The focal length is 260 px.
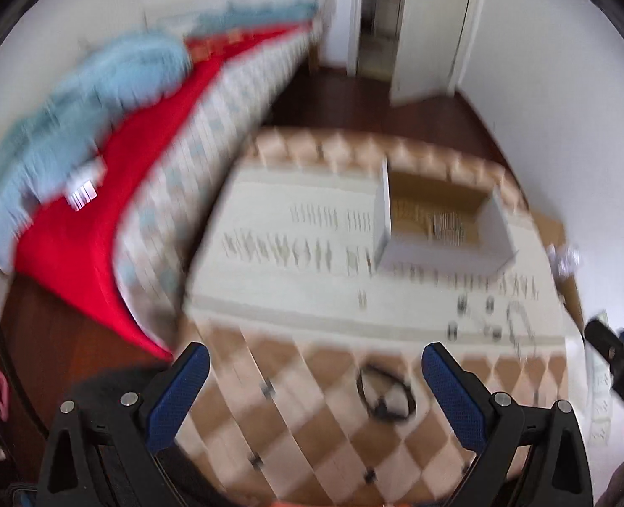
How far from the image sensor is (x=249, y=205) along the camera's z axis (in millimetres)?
376

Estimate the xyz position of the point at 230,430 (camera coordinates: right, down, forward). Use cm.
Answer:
(-8.7, 18.5, 21.7)

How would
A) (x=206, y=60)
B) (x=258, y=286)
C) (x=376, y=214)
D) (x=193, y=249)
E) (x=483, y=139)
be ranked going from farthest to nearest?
(x=483, y=139) → (x=206, y=60) → (x=193, y=249) → (x=376, y=214) → (x=258, y=286)

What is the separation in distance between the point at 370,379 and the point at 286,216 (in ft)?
0.793

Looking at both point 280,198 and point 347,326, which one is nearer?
point 347,326

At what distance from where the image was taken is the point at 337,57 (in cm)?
167.5

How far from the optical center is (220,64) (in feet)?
1.957

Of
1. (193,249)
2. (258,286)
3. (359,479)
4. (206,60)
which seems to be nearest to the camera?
(359,479)

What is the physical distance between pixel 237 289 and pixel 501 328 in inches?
14.07

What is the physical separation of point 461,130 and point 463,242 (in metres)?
1.488

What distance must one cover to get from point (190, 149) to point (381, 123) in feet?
3.947

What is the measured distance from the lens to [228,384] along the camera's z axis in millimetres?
244

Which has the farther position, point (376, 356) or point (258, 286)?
point (258, 286)

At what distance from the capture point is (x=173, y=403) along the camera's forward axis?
0.068 metres

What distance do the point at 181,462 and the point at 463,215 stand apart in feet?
1.707

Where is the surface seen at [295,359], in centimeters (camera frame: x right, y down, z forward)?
(-1.8, 11.3, 26.1)

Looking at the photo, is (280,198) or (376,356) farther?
(280,198)

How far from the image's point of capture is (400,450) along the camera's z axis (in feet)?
0.669

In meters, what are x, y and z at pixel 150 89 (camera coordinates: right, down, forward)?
(-0.410, -0.426, 0.464)

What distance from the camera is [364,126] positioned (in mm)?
1278

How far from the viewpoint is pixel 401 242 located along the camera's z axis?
0.270 metres

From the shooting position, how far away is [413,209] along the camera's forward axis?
1.216 ft

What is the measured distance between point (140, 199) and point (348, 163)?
35.5cm
